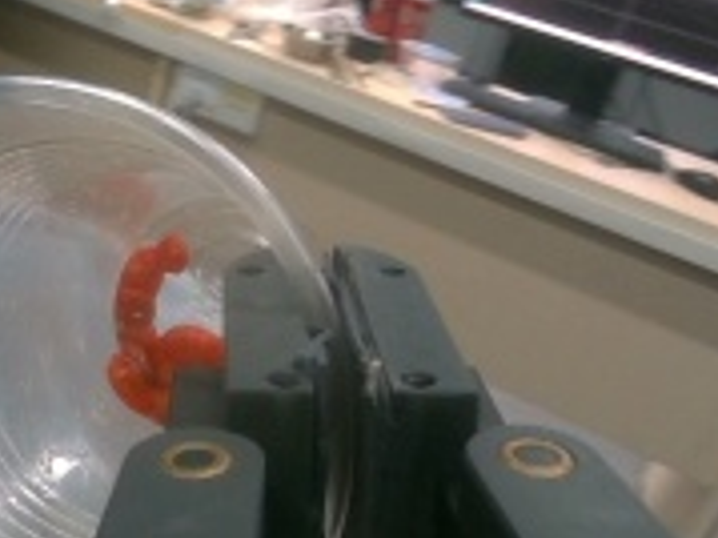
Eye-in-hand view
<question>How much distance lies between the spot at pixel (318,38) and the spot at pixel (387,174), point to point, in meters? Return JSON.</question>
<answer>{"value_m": 0.30}</answer>
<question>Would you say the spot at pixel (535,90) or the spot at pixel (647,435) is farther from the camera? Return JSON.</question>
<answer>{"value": "spot at pixel (535,90)"}</answer>
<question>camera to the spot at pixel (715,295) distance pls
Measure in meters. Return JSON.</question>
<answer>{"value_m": 1.40}</answer>
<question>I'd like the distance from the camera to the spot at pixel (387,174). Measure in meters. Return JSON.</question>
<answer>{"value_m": 1.50}</answer>
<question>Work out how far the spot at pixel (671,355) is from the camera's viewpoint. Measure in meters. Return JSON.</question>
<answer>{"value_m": 1.45}</answer>
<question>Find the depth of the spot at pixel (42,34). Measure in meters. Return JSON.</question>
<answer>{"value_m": 1.56}</answer>
